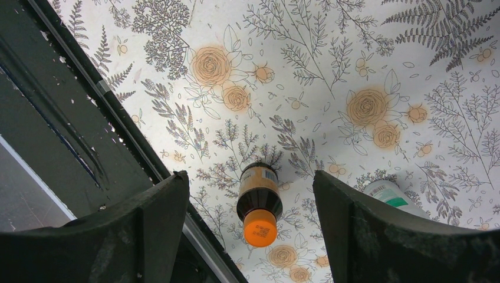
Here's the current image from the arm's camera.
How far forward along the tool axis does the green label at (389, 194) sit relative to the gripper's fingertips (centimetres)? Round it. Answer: 5
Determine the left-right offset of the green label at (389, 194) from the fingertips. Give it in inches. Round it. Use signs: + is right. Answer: 6
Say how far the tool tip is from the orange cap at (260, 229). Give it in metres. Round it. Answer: 0.08
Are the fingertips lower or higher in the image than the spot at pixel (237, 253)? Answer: higher
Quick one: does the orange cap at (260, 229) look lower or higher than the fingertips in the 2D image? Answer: lower
